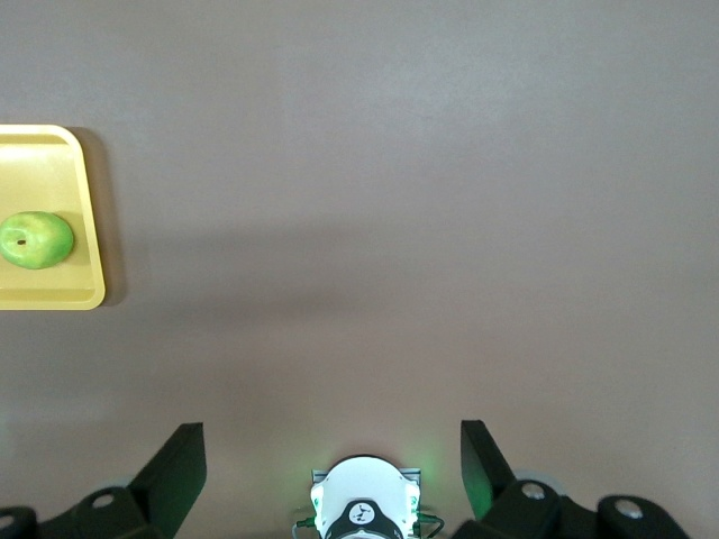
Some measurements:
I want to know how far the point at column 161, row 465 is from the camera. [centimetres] About 12.0 cm from the camera.
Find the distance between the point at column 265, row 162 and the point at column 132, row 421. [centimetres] About 49.9 cm, straight-line.
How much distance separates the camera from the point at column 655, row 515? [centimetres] Depth: 9.3 cm.
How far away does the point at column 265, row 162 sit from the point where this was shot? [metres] Estimated at 0.611 m.
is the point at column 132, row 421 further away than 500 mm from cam yes
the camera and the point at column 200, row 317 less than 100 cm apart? yes
